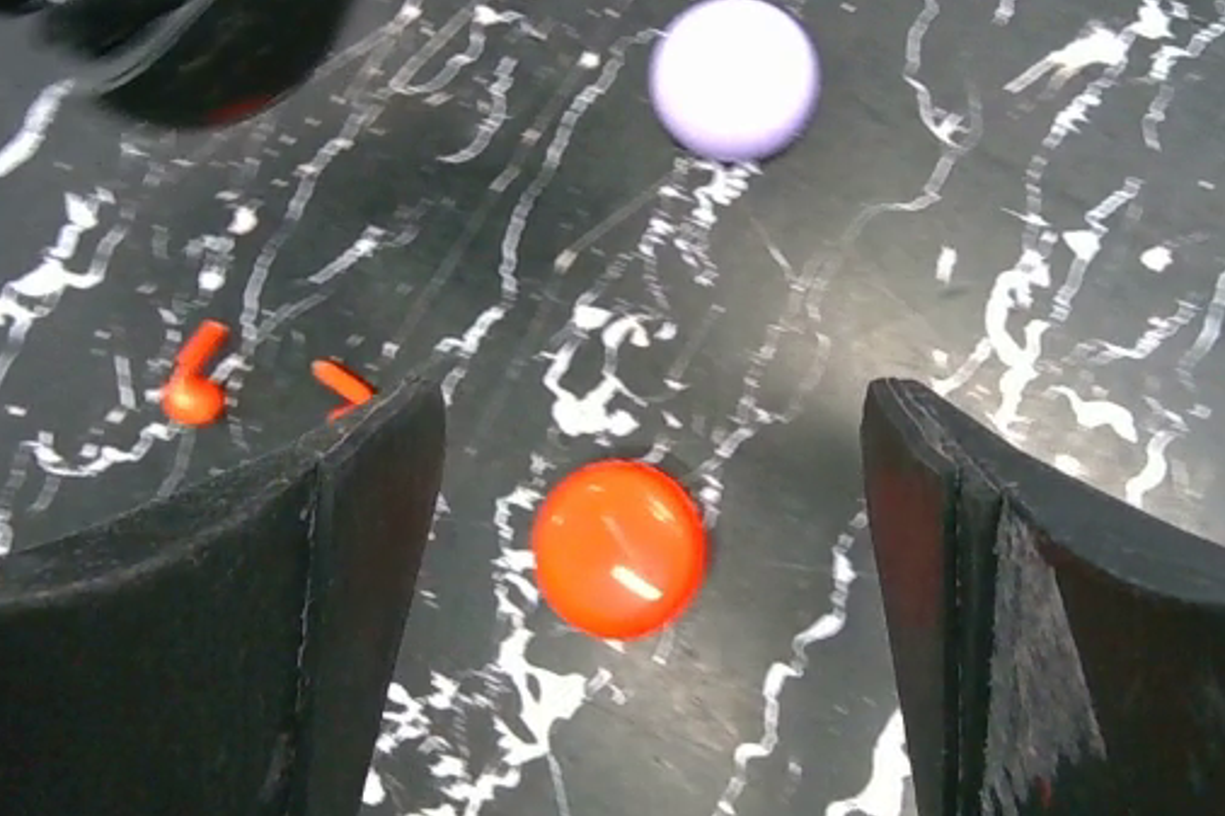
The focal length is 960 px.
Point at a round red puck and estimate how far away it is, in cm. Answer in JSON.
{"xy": [620, 546], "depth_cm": 26.2}
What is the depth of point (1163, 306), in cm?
27.1
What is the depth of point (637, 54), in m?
0.30
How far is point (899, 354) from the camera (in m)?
0.28
